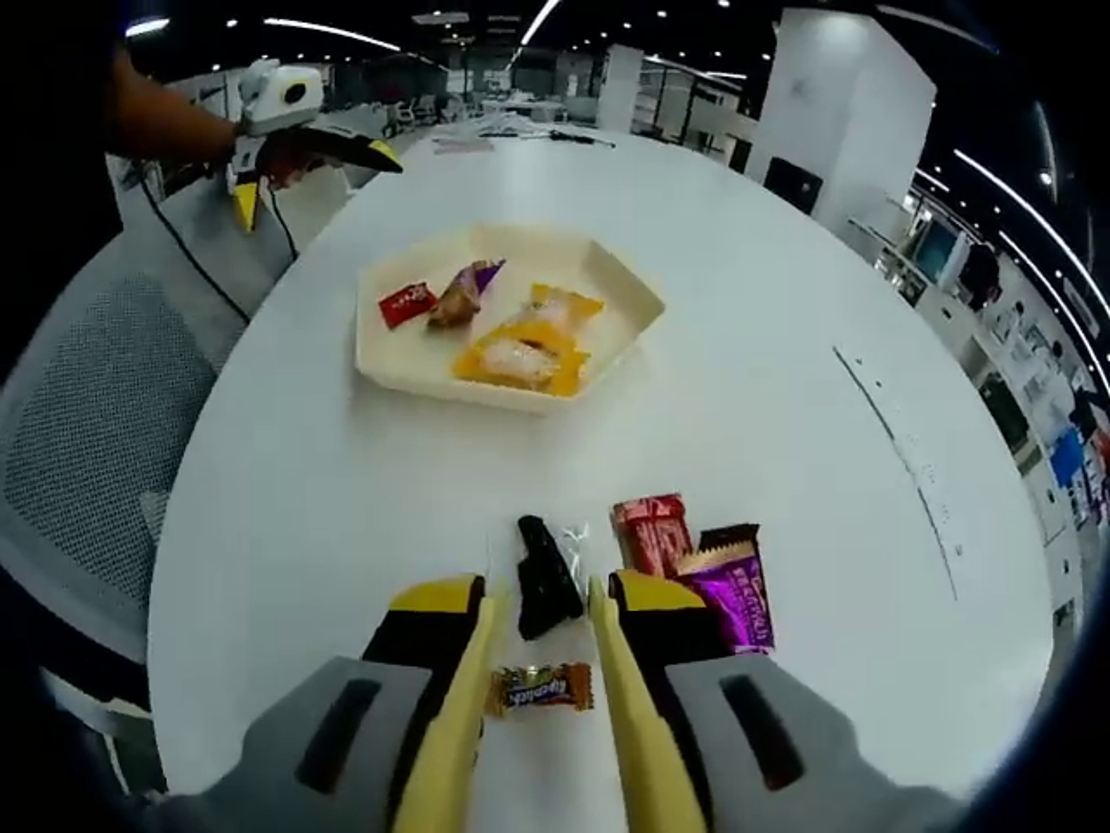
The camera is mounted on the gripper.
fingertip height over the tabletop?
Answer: The tips are 2.7 cm up.
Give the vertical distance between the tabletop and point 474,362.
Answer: Its height is 2.4 cm.
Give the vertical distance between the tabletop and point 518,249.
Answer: Its height is 1.6 cm.
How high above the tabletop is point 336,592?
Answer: Its height is 0.0 cm.
